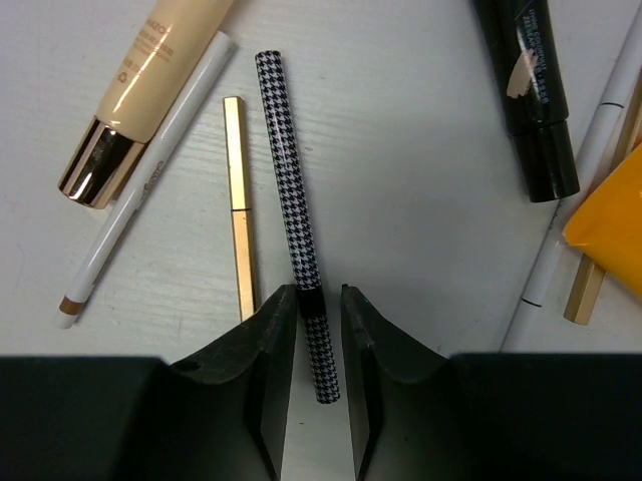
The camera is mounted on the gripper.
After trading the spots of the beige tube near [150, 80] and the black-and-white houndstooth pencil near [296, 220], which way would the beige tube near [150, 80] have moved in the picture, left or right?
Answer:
right
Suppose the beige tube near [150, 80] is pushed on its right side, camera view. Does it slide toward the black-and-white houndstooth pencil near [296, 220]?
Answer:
no
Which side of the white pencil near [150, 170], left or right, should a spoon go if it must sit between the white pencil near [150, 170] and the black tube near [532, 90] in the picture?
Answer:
right
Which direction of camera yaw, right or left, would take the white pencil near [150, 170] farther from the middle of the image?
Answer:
right
